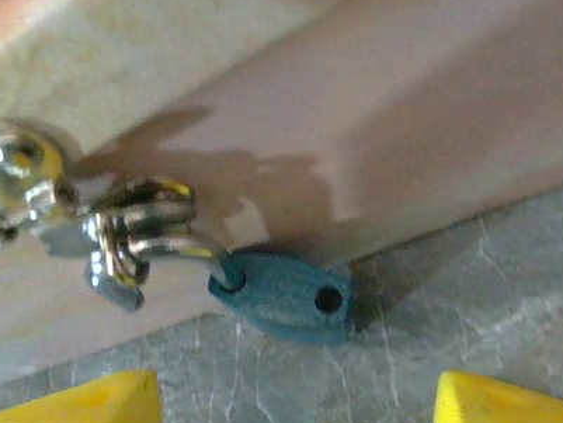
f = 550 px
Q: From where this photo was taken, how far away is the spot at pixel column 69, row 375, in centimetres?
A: 15.5
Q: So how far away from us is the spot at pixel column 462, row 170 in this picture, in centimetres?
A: 8.5
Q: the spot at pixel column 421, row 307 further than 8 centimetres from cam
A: yes
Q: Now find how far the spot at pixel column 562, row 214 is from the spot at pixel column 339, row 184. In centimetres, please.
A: 4.5
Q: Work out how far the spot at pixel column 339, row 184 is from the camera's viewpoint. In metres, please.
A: 0.082
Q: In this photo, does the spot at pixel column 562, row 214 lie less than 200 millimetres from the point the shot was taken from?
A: yes
